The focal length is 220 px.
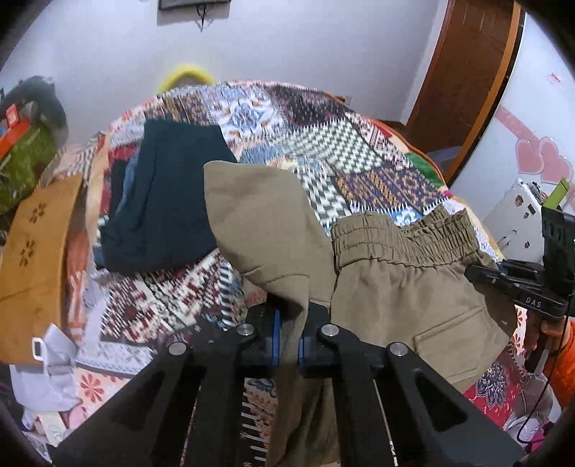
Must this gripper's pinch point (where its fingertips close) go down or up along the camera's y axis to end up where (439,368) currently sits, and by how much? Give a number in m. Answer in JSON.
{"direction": "down", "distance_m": 0.062}

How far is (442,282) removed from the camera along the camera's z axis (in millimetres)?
148

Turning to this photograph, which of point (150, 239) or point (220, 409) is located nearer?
point (220, 409)

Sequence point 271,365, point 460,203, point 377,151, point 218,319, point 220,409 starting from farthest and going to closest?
point 377,151 > point 460,203 > point 218,319 > point 271,365 > point 220,409

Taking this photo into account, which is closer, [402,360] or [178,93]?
[402,360]

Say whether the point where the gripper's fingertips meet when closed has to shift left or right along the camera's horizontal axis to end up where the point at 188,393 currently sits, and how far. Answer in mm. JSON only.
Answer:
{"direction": "left", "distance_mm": 31}

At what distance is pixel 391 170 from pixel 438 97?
76.41 inches

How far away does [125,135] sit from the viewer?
409mm

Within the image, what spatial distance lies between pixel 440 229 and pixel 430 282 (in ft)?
0.218

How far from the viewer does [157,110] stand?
45.9 centimetres

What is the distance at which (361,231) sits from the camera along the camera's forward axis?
15.9 centimetres

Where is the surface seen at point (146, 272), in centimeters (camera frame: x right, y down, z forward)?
(-20.0, 5.7, 25.9)

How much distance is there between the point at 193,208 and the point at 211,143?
0.175 meters

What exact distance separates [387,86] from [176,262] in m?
2.235

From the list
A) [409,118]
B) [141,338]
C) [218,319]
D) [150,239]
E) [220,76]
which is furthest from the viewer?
[409,118]

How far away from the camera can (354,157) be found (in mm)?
498

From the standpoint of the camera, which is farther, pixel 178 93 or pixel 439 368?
pixel 178 93

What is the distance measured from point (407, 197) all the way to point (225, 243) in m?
0.433

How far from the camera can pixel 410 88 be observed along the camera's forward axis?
170.3 cm

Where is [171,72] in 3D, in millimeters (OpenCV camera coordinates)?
(-685, -931, 908)

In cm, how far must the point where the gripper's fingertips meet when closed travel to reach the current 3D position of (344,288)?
3.7

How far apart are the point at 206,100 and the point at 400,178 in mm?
564

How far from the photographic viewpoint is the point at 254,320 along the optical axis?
85mm

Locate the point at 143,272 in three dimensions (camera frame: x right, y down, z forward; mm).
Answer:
(-204, 57, 257)

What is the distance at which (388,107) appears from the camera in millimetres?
1840

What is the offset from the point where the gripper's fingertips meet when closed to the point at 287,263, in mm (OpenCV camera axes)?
(0, -21, -34)

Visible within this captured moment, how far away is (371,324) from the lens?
0.121 meters
